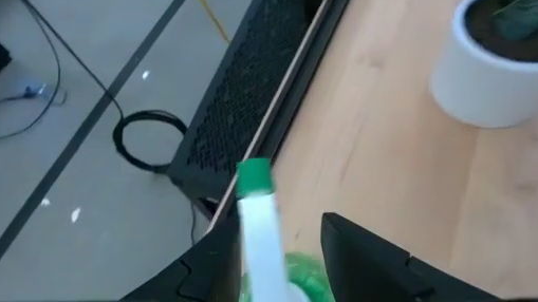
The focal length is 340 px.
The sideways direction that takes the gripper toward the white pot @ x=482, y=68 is right.
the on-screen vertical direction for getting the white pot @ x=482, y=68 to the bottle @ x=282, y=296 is down
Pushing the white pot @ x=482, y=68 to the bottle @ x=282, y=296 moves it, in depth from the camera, closer
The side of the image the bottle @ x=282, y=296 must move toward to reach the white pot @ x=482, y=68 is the right.
